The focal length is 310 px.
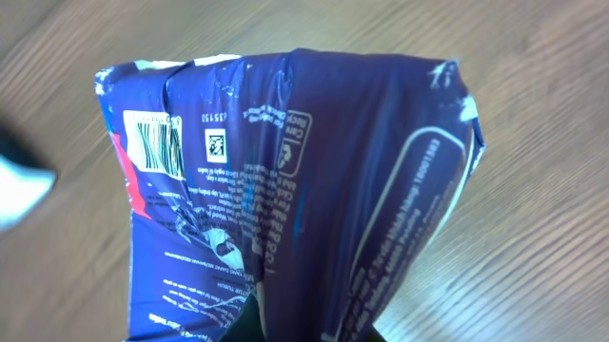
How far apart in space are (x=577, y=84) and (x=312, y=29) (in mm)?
284

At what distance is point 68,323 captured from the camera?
1.265 feet

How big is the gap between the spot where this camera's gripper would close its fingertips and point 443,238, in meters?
0.29

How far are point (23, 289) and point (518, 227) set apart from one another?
598 mm

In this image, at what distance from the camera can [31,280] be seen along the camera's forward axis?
38.6cm

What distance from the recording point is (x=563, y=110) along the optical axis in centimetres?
32.2

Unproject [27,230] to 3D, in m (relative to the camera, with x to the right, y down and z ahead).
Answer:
(-0.344, 0.076, 0.383)

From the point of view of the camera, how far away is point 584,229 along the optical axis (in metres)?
0.33

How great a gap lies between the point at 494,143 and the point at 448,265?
14.2cm

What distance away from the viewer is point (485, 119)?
1.082ft

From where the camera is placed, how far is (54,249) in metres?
0.38

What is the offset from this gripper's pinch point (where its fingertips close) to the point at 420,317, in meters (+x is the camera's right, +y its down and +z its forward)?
(0.134, 0.133, 0.253)

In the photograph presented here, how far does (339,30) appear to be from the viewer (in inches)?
13.30

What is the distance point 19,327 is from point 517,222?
614 millimetres

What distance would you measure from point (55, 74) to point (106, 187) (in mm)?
149

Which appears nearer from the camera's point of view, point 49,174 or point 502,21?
point 502,21

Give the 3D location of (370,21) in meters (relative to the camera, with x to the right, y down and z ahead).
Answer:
(0.075, -0.162, 0.334)

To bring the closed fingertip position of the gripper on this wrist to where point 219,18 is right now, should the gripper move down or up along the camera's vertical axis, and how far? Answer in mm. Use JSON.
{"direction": "up", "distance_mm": 207}

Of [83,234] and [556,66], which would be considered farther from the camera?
[83,234]

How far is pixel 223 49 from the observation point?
35.0cm

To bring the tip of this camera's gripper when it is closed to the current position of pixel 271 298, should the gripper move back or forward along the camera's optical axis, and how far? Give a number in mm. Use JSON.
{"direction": "back", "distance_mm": 18}

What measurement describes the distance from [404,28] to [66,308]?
0.53 metres

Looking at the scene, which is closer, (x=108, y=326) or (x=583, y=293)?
(x=583, y=293)

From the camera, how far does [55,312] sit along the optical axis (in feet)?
1.27

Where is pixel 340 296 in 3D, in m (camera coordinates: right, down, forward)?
(0.009, 0.030, 0.072)
